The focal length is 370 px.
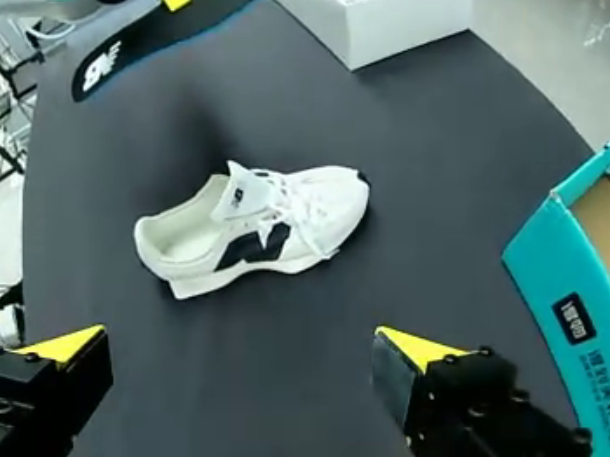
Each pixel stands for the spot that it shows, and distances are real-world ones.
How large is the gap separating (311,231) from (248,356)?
167mm

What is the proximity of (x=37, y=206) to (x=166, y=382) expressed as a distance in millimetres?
430

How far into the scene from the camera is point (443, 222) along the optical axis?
18.44 inches

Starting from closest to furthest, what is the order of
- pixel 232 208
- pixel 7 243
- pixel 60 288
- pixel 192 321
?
pixel 232 208
pixel 192 321
pixel 60 288
pixel 7 243

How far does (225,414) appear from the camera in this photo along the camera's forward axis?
38.6cm

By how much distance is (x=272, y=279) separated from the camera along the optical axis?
45.7 centimetres

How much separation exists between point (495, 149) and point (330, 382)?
41.3cm

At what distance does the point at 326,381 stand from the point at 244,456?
0.130 m

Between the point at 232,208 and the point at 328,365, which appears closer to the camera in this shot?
the point at 232,208

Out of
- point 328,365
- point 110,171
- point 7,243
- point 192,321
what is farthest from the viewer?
point 7,243

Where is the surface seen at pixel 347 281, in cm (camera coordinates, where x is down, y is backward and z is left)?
(6.5, -44.7, -5.3)

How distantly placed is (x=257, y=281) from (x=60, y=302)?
0.314 metres

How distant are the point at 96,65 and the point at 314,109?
0.357 meters

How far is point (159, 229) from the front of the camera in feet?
1.329

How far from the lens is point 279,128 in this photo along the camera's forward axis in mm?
567

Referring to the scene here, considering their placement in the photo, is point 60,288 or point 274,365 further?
point 60,288

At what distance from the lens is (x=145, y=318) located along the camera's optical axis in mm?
445

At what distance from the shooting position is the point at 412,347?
9.5 centimetres

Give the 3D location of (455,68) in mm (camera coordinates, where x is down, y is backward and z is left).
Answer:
(-283, -592, -290)

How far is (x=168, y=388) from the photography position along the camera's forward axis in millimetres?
402

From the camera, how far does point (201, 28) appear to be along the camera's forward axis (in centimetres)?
27.6

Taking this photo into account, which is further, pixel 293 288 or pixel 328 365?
pixel 293 288

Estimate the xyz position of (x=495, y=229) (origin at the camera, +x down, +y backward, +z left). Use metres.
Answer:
(0.006, -0.454, -0.263)
